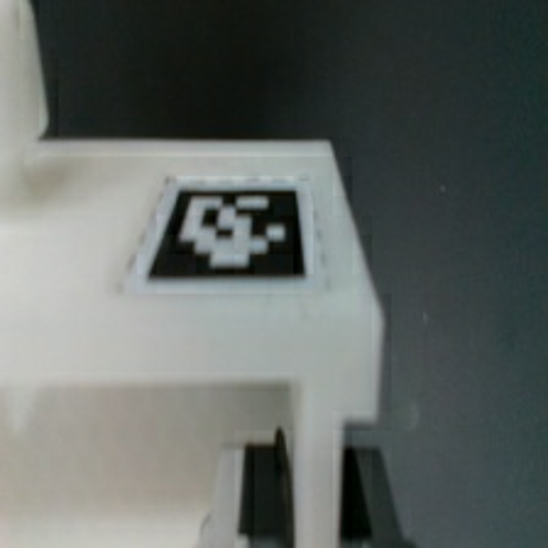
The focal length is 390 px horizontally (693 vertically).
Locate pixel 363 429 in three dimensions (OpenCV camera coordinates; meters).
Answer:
(0.035, 0.037, 0.157)

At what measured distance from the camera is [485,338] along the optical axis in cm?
14.7

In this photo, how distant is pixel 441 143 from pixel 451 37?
19 mm

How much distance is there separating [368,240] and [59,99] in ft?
0.357

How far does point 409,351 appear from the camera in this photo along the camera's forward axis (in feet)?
0.490

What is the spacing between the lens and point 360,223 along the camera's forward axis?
5.43 inches

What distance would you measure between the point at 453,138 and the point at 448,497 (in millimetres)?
87

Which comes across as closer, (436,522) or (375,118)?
(375,118)

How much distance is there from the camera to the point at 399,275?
0.142m

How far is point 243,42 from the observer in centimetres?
12.4

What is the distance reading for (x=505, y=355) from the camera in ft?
0.487

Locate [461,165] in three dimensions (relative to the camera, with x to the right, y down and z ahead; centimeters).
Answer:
(6.2, -2.0, 13.2)

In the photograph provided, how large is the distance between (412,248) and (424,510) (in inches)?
2.73

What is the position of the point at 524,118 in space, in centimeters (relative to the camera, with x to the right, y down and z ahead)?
(8.2, -2.8, 12.8)

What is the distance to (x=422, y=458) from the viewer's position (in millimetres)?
160

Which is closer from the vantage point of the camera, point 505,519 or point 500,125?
point 500,125

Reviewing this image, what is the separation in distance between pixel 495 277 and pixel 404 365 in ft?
0.121

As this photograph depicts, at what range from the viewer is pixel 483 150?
13.1cm

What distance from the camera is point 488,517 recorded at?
0.546 feet

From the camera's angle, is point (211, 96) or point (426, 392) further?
point (426, 392)
